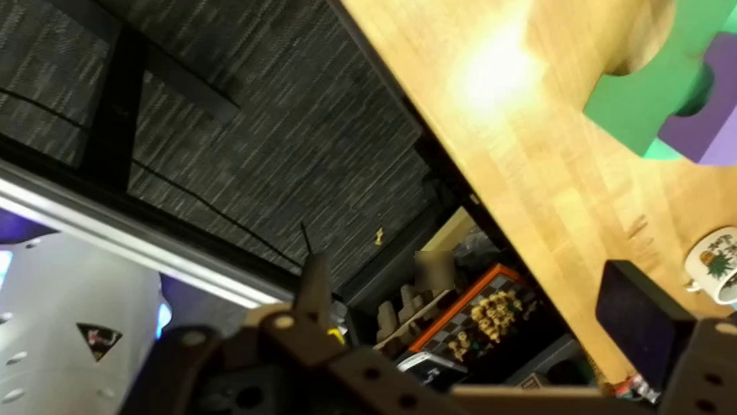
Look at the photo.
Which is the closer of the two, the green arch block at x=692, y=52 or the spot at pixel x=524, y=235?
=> The green arch block at x=692, y=52.
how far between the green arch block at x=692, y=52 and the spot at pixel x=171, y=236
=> 17.8 inches.
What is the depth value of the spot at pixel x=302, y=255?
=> 70.5 inches.
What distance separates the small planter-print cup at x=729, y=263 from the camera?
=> 22.6 inches.
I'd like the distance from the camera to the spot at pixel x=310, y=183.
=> 63.8 inches.
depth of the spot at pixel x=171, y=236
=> 18.8 inches.
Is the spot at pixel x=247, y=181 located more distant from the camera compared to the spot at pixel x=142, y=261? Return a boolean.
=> True
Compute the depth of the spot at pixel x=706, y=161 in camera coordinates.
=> 12.9 inches.
